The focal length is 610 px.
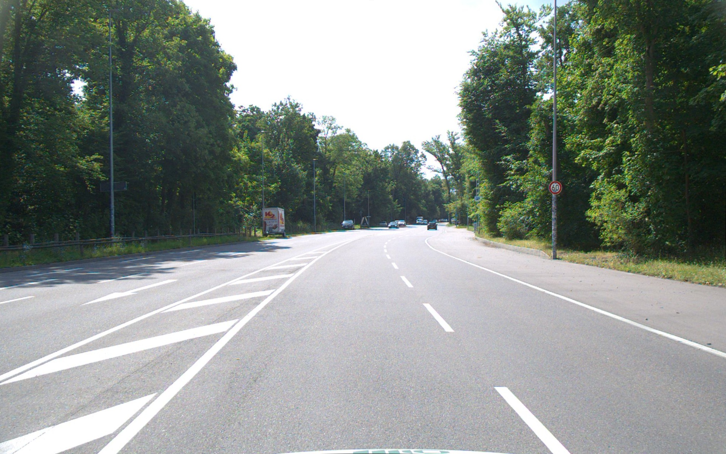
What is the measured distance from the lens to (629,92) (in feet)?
73.7

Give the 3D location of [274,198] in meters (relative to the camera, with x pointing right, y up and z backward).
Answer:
(-11.76, 2.88, -75.80)

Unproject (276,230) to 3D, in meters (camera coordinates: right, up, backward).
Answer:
(-7.93, -0.61, -52.32)

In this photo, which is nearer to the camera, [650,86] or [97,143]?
[650,86]

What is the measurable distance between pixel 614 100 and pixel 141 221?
32.6 metres

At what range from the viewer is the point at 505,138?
50859 millimetres

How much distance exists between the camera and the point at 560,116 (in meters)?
32.3

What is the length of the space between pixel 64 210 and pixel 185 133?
9290 millimetres

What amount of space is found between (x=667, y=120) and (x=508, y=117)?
1016 inches

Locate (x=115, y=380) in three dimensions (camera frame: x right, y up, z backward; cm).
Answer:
(-245, -144, -589)

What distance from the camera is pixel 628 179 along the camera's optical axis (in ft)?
75.2

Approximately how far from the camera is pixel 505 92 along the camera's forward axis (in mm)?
47733

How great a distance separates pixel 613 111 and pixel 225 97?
2665 cm

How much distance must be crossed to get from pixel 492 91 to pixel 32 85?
35.9 metres

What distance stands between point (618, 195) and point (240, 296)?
55.2 feet

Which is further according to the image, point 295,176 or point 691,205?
point 295,176

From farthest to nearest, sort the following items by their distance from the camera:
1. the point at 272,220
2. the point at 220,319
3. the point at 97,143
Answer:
the point at 272,220 > the point at 97,143 > the point at 220,319

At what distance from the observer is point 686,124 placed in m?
25.1

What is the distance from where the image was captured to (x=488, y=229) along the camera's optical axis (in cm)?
5318

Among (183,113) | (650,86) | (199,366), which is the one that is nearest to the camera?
(199,366)

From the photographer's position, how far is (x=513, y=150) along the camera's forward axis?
48698 millimetres

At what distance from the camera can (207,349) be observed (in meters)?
7.36

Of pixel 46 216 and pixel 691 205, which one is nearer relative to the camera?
pixel 691 205
